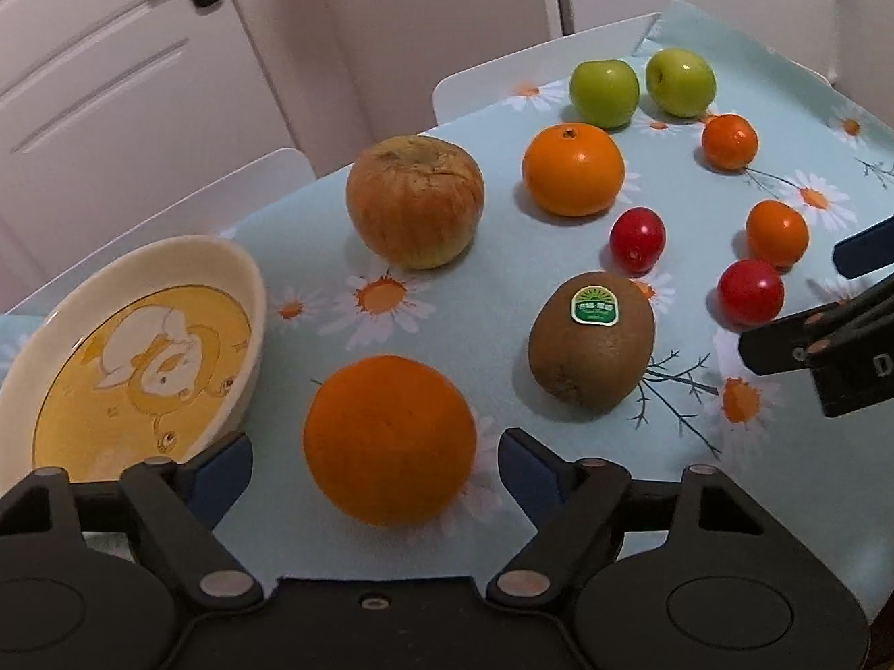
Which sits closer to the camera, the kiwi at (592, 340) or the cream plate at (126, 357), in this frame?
It's the kiwi.

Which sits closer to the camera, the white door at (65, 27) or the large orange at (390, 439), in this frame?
It's the large orange.

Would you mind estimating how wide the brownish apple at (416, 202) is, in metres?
My estimate is 0.068 metres.

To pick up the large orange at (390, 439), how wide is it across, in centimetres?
Roughly 6.0 centimetres.

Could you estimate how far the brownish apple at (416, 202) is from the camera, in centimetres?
Looks like 22.4 centimetres.

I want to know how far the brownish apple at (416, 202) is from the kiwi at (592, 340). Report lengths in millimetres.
They're about 102 millimetres apart.

